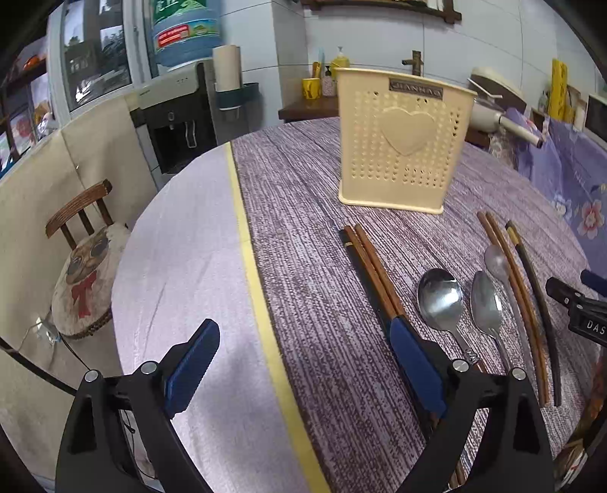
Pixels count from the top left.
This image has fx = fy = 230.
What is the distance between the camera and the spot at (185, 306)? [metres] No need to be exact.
Around 0.18 meters.
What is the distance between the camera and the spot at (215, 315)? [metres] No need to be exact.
Around 0.17 meters.
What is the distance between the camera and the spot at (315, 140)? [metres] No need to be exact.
Around 0.43 meters.
